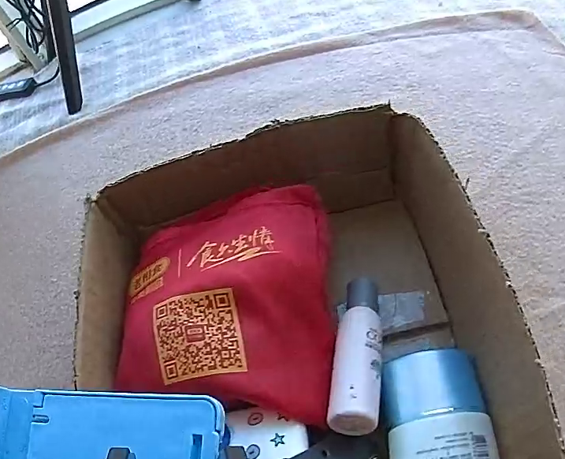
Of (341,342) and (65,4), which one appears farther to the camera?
(65,4)

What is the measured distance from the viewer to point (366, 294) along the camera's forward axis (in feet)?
0.717

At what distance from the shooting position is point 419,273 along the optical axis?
24.0 cm

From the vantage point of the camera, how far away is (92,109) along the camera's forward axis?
16.08 inches

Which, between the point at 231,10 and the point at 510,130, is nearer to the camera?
the point at 510,130

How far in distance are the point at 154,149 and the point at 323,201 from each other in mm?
146

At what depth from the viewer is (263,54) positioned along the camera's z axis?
386 mm

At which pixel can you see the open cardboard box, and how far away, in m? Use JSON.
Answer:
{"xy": [483, 286], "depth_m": 0.184}

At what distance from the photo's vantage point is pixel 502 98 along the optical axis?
1.035ft

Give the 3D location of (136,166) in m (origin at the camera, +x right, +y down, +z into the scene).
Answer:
(-0.103, -0.048, 0.341)

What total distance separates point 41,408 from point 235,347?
79mm

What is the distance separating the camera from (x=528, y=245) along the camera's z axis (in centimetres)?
24.5

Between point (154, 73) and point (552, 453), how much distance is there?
40.9 cm

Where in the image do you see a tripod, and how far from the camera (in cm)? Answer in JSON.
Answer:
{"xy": [58, 11], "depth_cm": 37.0}

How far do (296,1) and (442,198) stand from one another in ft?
1.046

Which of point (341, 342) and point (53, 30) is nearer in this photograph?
point (341, 342)

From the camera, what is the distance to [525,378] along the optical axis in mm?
154

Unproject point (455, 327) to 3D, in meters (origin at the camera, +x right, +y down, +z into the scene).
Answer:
(0.082, 0.042, 0.216)

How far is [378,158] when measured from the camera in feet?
0.828
